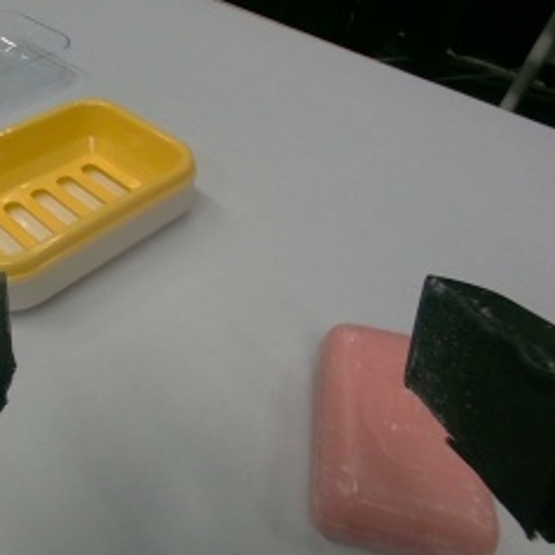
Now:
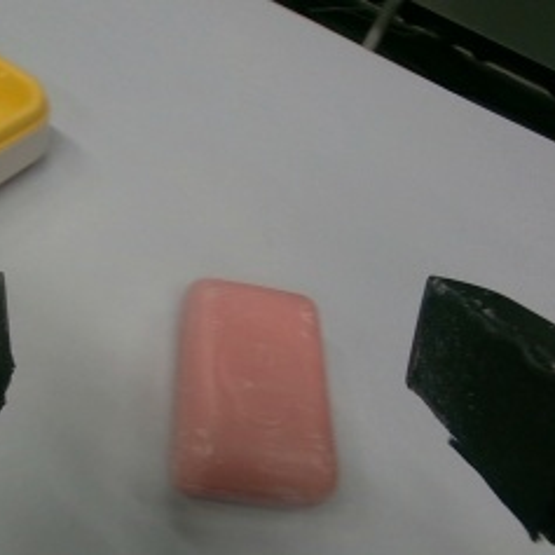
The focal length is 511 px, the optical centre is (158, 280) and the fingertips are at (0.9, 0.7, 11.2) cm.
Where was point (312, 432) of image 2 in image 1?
[466, 482]
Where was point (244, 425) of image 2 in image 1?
[391, 466]
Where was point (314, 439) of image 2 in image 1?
[469, 490]
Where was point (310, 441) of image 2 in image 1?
[464, 492]
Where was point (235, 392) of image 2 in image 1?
[379, 433]
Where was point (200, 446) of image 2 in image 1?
[344, 482]
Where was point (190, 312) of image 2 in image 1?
[330, 354]
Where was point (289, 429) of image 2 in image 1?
[439, 477]
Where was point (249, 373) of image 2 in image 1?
[394, 416]
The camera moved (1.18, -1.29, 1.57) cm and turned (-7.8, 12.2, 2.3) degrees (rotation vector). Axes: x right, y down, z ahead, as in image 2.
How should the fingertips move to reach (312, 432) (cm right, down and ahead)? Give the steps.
In image 1: (466, 482)
Lens distortion: small
Without the rotation = (466, 482) rotated by (7.8, -12.2, -2.3) degrees = (329, 382)
Parallax in y = 382 - 432 = -50 px
Pixels from centre = 382 - 280 = 102 px
Depth = (focal length × move down - pixels from centre × move ahead) / parallax = (511 × (-1.29) - 102 × 1.57) / (-50) = (-659.19 - 160.14) / (-50) = -819.33 / (-50) = 16.4 cm
Right of the camera = (x - centre x) × depth / focal length = (312 - 158) × 16.4 / 511 = 4.9 cm
Down from the camera = (y - centre y) × depth / focal length = (432 - 280) × 16.4 / 511 = 4.9 cm
Offset = (right, down, depth) - fingertips = (4.9, 4.9, 16.4) - (0.9, 0.7, 11.2) = (4.0, 4.2, 5.2) cm
Between the fingers? no
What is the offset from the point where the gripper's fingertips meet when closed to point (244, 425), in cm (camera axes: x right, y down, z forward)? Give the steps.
In image 1: (391, 466)
Lens distortion: small
Without the rotation = (391, 466) rotated by (7.8, -12.2, -2.3) degrees = (269, 374)
Parallax in y = 374 - 425 = -51 px
Pixels from centre = 374 - 280 = 94 px
Depth = (focal length × move down - pixels from centre × move ahead) / parallax = (511 × (-1.29) - 94 × 1.57) / (-51) = (-659.19 - 147.58) / (-51) = -806.77 / (-51) = 15.8 cm
Right of the camera = (x - centre x) × depth / focal length = (244 - 158) × 15.8 / 511 = 2.7 cm
Down from the camera = (y - centre y) × depth / focal length = (425 - 280) × 15.8 / 511 = 4.5 cm
Offset = (right, down, depth) - fingertips = (2.7, 4.5, 15.8) - (0.9, 0.7, 11.2) = (1.8, 3.8, 4.6) cm
Between the fingers? no
